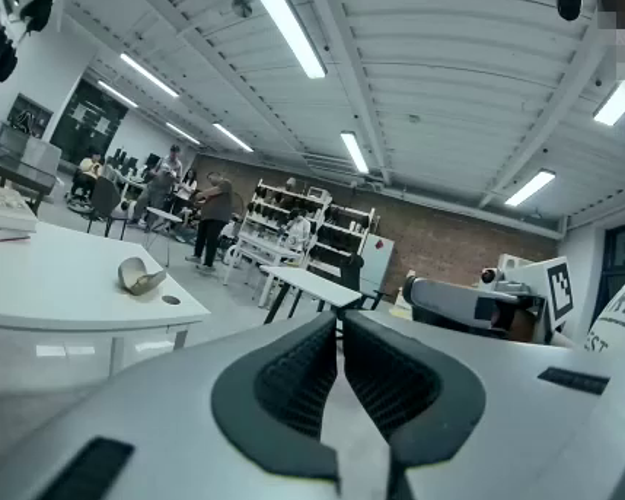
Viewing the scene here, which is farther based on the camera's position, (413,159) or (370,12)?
(413,159)

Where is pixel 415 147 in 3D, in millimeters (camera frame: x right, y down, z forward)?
(1598, -1539, 2904)

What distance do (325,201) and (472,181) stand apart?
2905mm

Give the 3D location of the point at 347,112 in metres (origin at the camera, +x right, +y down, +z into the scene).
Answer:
(0.473, -1.923, 2.675)

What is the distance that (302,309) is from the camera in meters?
3.204

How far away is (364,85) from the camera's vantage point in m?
1.870

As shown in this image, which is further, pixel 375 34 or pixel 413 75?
pixel 413 75

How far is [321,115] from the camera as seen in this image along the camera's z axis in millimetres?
3028

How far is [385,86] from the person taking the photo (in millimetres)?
1892

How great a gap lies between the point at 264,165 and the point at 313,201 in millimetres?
1532

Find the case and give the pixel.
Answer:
[139,274]

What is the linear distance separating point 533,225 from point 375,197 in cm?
329.3

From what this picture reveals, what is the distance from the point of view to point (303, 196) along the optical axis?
4707 millimetres

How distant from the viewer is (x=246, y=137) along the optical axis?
458.7 cm

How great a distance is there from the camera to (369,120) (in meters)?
2.336

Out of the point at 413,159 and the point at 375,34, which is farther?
the point at 413,159

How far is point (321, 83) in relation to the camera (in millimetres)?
2222

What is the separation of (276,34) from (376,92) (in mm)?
1310
